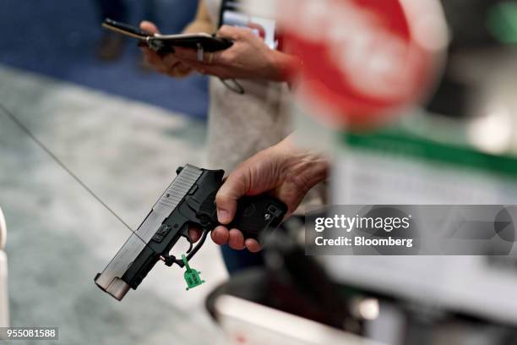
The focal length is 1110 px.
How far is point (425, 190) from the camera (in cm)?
94.3
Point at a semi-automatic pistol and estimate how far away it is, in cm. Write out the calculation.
Location: (177, 222)
Edge pixels: (95, 278), (269, 195)
Size in pixels = √((269 - 95)² + (278 - 195)²) = 193 px
True size ≈ 20.5 cm
Depth = focal length · true size / size in pixels = 1110 · 20.5 / 193 = 117.9 cm
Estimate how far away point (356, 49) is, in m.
0.942
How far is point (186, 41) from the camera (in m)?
1.481
